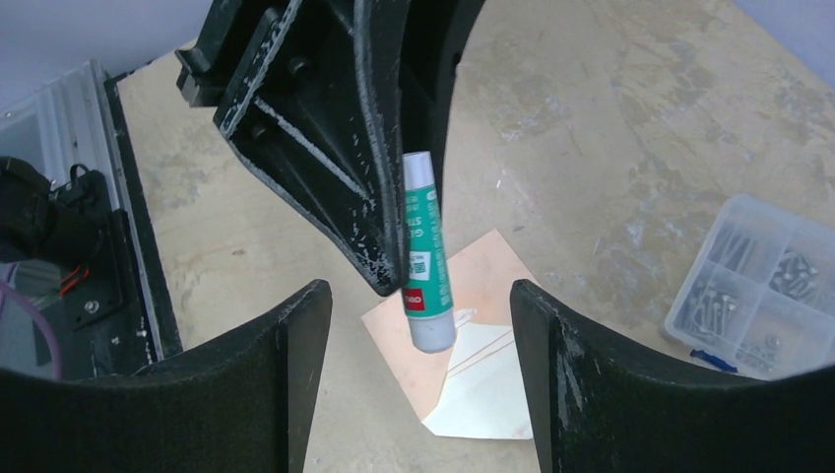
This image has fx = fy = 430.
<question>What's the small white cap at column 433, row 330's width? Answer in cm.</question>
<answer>around 1.7 cm</answer>
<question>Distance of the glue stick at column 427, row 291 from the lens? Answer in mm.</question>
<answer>around 157 mm</answer>
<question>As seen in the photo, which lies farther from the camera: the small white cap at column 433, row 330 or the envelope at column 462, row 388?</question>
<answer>the envelope</answer>
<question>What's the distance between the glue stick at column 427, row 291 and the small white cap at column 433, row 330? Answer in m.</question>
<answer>around 0.016 m</answer>
